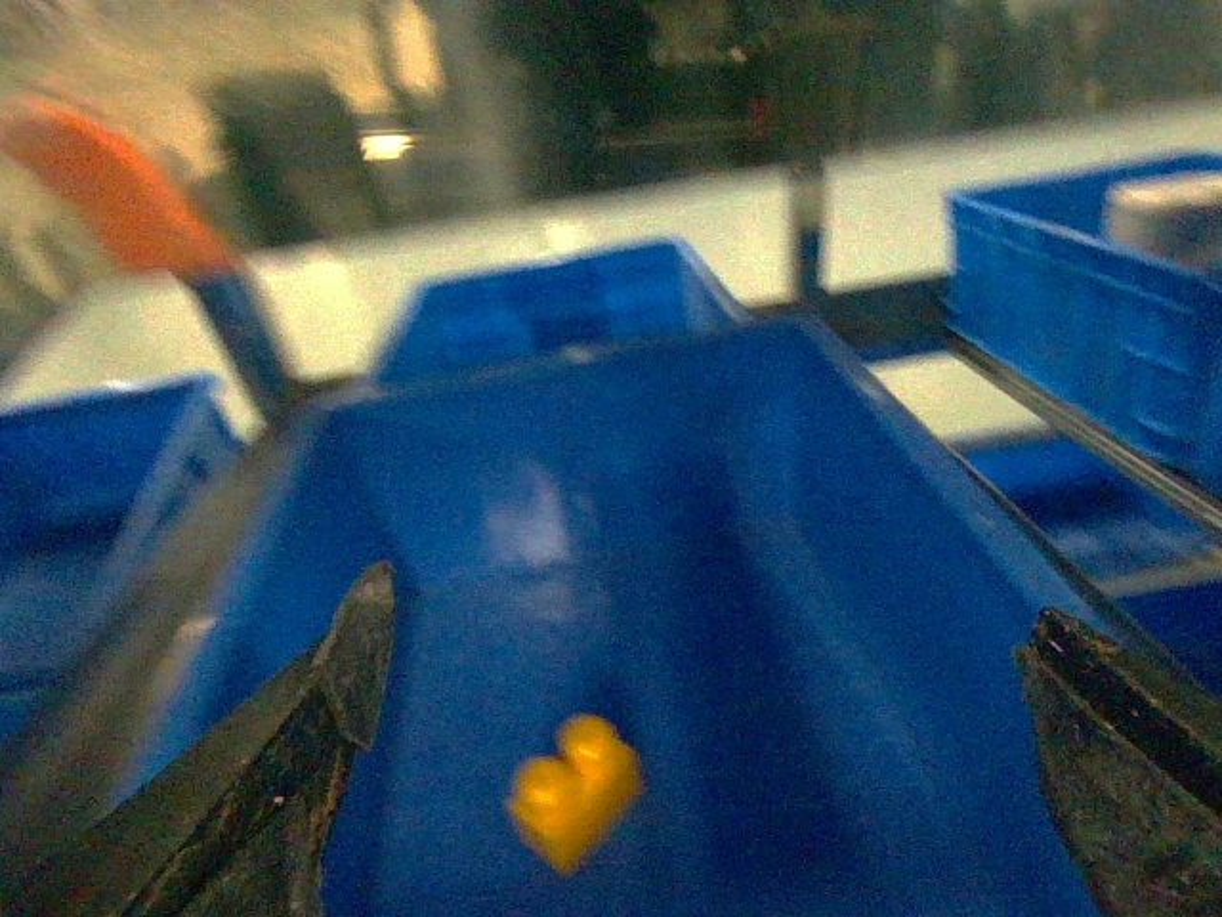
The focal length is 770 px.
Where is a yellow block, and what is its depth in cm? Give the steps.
Location: (573, 786)
Endpoints: (542, 757), (612, 827)
Apparent size = √((612 − 542)² + (827 − 757)²) = 99 px
True size ≈ 5.3 cm
Distance from the camera = focal length × true size ÷ apparent size = 770 × 5.3 ÷ 99 = 41.2 cm
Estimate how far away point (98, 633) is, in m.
0.575
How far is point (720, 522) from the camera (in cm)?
60.3
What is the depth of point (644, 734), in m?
0.463
